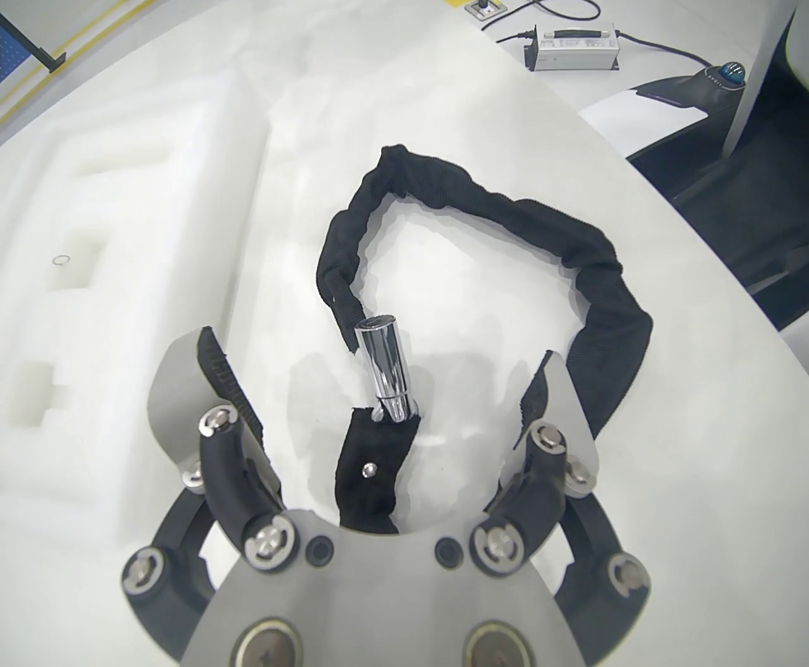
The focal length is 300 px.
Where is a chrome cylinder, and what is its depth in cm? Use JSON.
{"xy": [377, 334], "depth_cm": 12.2}
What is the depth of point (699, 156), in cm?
43.6
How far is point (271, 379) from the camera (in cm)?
17.7
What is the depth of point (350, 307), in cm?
15.5
